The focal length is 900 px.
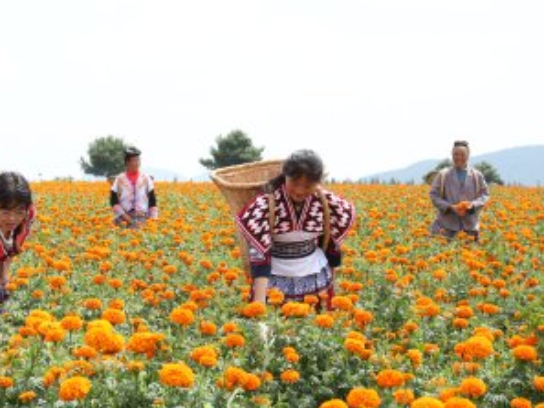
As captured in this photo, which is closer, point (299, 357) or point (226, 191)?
point (299, 357)

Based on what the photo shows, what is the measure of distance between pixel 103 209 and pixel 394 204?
17.4 feet

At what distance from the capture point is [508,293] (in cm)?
645

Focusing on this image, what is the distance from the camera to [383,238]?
10464 mm

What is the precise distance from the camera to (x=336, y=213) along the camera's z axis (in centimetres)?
571

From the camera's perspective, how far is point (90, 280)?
689 centimetres

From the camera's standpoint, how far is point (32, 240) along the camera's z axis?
9.48 meters

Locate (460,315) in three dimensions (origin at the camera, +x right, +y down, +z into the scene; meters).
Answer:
(1.07, 0.64, 5.24)

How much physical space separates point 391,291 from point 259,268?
61.5 inches

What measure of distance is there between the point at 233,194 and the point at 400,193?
14.1 metres

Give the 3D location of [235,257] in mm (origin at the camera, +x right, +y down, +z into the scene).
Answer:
(-366, 529, 8969)

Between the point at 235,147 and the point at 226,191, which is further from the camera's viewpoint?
the point at 235,147

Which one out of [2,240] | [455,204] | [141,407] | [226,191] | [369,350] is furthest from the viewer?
[455,204]

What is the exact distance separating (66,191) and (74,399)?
59.5 ft

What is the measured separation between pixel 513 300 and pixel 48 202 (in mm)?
10959

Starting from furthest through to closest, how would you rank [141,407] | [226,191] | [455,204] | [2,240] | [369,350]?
1. [455,204]
2. [226,191]
3. [2,240]
4. [369,350]
5. [141,407]

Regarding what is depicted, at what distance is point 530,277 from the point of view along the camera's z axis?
23.6 feet

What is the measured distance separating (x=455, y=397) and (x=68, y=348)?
1836 millimetres

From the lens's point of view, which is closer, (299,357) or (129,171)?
(299,357)

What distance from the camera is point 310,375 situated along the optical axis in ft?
14.5

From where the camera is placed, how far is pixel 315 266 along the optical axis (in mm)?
5647

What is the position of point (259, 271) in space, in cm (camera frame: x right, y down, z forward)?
(-8, 41, 547)

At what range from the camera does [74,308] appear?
19.9 ft
